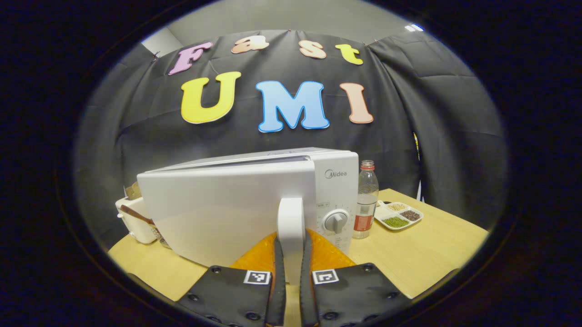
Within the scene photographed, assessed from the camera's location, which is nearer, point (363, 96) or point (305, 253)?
point (305, 253)

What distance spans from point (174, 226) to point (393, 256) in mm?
459

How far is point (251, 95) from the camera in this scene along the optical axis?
2.053ft

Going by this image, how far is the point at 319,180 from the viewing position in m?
0.21

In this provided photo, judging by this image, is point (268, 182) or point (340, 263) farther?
point (268, 182)

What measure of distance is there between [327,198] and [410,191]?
2.971 ft

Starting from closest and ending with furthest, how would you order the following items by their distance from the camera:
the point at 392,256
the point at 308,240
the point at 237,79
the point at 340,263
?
the point at 340,263 < the point at 308,240 < the point at 392,256 < the point at 237,79

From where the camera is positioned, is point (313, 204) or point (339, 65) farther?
point (339, 65)

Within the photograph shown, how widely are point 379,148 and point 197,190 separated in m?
0.86

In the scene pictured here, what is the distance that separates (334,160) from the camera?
0.668ft

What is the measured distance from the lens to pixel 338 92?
2.325ft

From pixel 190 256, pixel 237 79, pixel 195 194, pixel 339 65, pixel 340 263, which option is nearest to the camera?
pixel 340 263

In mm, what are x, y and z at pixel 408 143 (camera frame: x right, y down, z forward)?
(759, -164, 702)

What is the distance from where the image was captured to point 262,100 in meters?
0.64

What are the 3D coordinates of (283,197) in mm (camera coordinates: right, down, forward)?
(-7, 35, 136)

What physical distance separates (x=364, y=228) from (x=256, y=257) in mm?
345

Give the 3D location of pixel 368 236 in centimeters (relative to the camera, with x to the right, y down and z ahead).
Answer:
(22.6, 23.4, 33.3)

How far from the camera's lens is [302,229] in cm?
11.2

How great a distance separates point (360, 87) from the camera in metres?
0.72

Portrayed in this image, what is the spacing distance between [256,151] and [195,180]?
20.63 inches

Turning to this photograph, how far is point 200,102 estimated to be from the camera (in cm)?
56.7

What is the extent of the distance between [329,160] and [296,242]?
0.14 metres

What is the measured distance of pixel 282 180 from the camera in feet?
0.44
